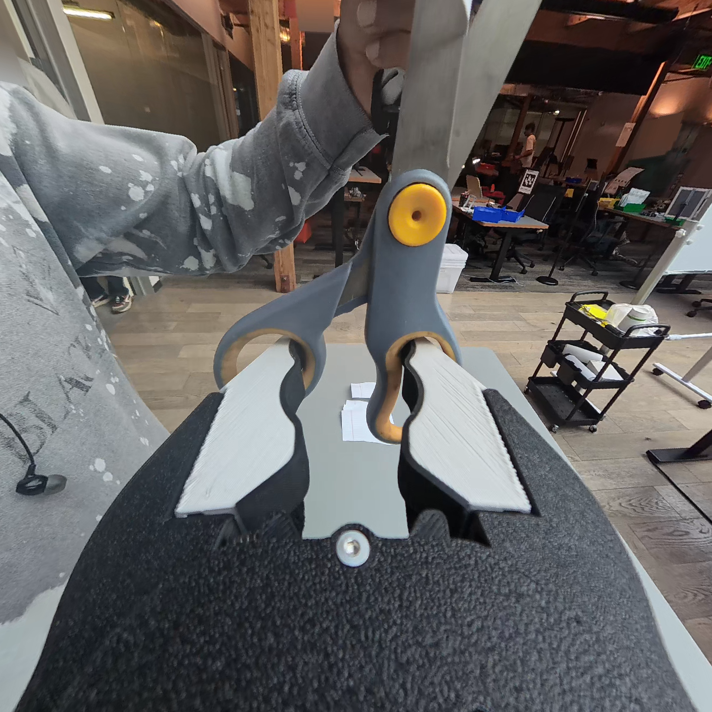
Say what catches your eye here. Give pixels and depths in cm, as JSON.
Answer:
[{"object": "black cart", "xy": [589, 366], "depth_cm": 169.6}]

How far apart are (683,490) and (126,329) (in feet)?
12.210

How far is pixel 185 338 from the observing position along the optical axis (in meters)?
2.332

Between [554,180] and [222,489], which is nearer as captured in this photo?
[222,489]

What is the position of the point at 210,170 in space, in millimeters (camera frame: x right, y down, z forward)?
(-146, -185, 299)

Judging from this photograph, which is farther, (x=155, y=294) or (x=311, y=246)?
(x=311, y=246)

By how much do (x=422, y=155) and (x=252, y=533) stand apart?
114 millimetres

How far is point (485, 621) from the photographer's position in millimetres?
44

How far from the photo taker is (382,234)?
3.93 inches

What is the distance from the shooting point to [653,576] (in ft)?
3.980

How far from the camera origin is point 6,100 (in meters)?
0.230

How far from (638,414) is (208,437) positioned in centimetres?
270.3

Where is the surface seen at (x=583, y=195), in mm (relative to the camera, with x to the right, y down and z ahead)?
(2821, -1989, 3704)

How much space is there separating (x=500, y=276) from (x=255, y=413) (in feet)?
13.719

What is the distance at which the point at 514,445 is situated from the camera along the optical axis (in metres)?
0.075

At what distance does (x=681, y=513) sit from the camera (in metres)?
1.436

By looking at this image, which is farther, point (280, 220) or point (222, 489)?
point (280, 220)

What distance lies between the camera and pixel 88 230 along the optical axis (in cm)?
27.1
